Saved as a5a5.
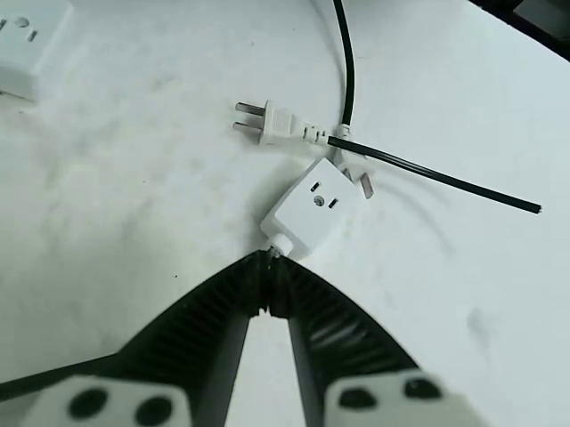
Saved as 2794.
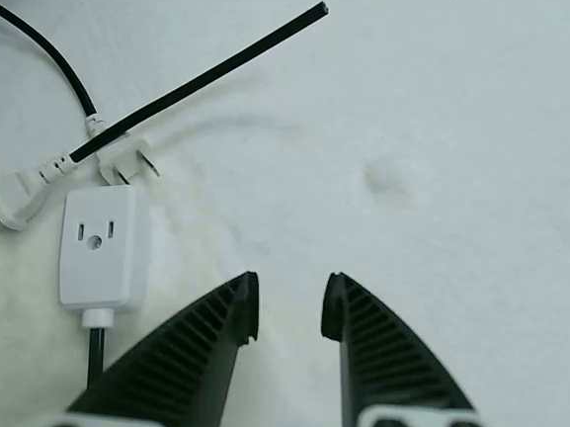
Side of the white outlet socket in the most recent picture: left.
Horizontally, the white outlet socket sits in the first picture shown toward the left.
